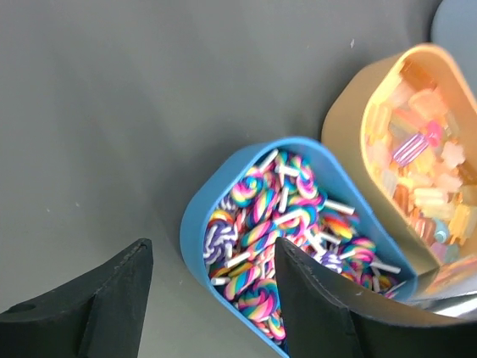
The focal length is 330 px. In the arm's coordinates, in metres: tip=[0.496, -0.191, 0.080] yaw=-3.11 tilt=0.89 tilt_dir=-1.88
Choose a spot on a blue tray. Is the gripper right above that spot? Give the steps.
Blue tray: at (330, 177)
Where the gripper would land: (197, 240)
Error right in the picture ~ 0.085 m
Error up in the picture ~ 0.032 m
Picture right, in the arm's axes = (cos(yaw), sin(yaw)) = (cos(-3.11), sin(-3.11)) = (-1.000, -0.032)
Picture up, in the arm's axes = (-sin(yaw), cos(yaw)) = (0.032, -1.000)
Move = error right * picture right + error up * picture up = 0.085 * (-1.000, -0.032) + 0.032 * (0.032, -1.000) = (-0.084, -0.035) m
Goal = tip + move = (0.496, -0.191) + (-0.084, -0.035) = (0.412, -0.226) m
Distance to move = sqrt((-0.084)**2 + (-0.035)**2) = 0.091 m
Lined up (within 0.02 m)? 0.091 >= 0.02, so no
